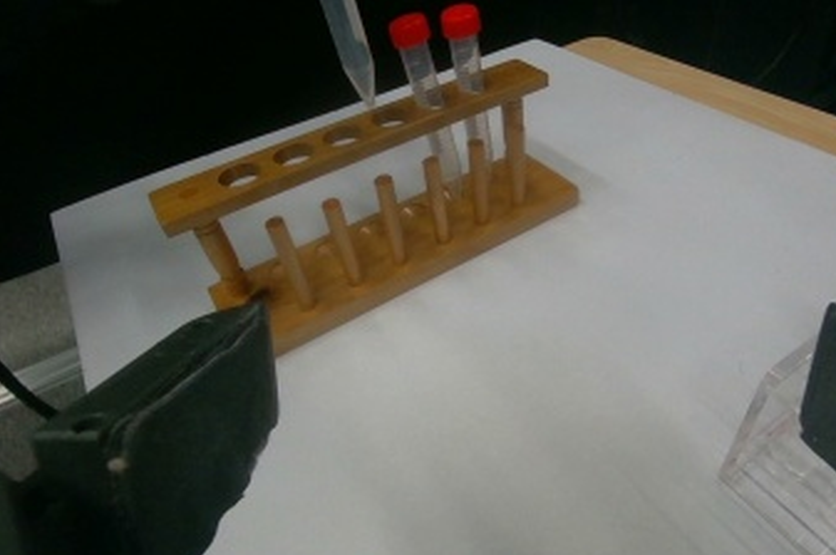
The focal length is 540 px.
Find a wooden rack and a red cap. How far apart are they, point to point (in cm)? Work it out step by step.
Wooden rack: at (331, 276), depth ≈ 32.5 cm
Red cap: at (452, 21), depth ≈ 29.6 cm
Difference across the image ≈ 15.9 cm
Depth difference = 32.5 - 29.6 = 2.9 cm
Distance = √(difference across the image² + depth difference²) = √(15.9² + 2.9²) = 16.2 cm
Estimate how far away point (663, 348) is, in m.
0.29
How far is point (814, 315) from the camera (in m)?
0.29
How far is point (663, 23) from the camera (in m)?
1.42
